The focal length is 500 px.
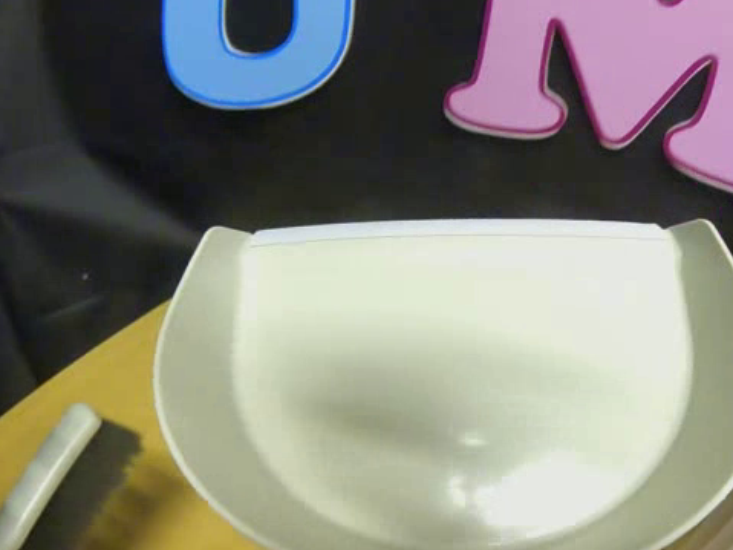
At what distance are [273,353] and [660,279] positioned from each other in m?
0.147

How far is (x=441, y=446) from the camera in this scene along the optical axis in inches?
5.62

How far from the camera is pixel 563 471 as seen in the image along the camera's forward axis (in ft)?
0.418

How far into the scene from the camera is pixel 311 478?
0.145m

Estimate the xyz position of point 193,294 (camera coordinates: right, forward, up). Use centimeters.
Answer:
(-6.4, 17.3, -0.6)

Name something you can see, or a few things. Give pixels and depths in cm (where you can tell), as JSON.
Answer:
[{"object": "dustpan", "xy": [462, 388], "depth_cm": 15.3}, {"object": "broom", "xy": [42, 480]}]

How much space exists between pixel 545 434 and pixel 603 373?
0.102 feet

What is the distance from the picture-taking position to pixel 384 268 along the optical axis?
0.185 metres

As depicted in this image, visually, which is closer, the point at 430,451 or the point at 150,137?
the point at 430,451

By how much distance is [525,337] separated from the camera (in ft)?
0.514

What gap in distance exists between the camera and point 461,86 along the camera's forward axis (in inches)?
12.52

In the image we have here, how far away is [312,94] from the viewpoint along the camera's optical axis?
381mm

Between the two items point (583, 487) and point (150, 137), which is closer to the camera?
point (583, 487)

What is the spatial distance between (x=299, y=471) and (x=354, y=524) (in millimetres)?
27

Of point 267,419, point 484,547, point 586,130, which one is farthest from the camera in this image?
point 586,130

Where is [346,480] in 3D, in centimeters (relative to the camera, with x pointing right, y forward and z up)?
(-0.9, 14.2, -7.2)

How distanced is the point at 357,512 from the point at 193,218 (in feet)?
1.603

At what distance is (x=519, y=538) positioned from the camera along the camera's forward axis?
117 millimetres
